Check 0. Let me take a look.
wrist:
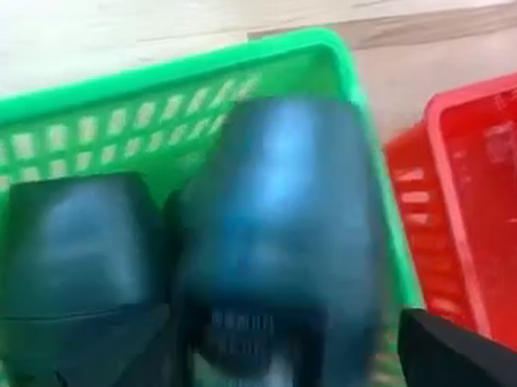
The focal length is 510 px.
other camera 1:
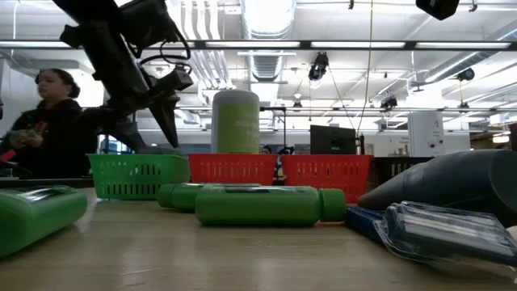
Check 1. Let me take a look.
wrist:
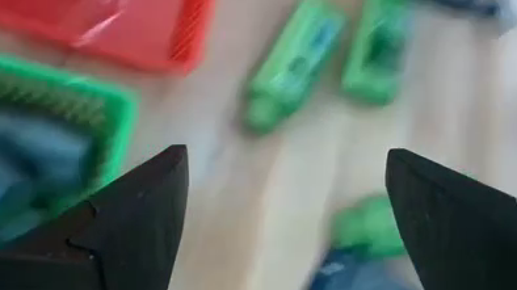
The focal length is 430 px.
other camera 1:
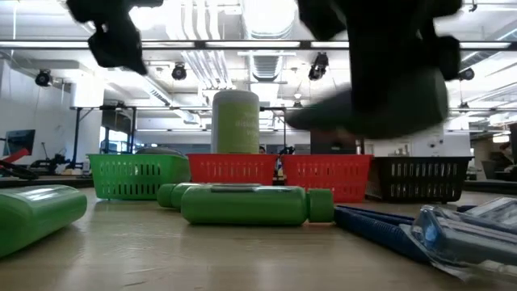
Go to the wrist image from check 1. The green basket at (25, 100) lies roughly 6.2 in from the fingertips.
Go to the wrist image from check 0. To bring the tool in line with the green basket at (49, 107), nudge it left.
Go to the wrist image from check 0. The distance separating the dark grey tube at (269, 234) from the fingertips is 0.9 in.
